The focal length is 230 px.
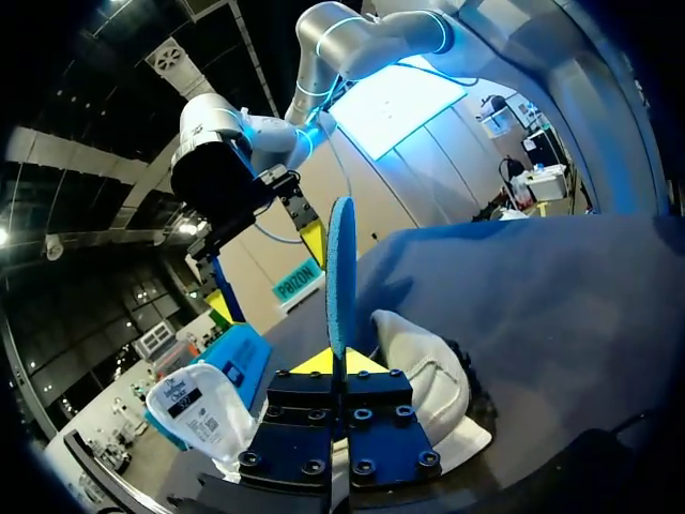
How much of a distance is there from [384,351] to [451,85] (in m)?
2.017

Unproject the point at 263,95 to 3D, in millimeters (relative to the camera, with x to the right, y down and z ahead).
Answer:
(-1634, -3541, 3658)

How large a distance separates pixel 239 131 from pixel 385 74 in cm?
185.8

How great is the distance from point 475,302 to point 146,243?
7287mm

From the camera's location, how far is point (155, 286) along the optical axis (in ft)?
16.506

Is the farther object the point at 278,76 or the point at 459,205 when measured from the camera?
the point at 278,76

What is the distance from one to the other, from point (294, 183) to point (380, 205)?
199.2 cm

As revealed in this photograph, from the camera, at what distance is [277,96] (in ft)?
11.908

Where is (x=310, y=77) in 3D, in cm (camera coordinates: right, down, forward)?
(-6.9, -42.9, 39.4)

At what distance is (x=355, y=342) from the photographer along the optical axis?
0.383 meters

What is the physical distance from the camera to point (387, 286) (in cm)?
51.0

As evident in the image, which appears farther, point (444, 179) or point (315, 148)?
point (444, 179)

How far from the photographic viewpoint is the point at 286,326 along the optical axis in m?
0.840

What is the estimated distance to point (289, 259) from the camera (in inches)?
93.94

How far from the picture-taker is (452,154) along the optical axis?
2.065m

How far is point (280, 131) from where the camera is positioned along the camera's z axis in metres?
0.325

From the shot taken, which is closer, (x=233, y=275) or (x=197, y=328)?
(x=233, y=275)
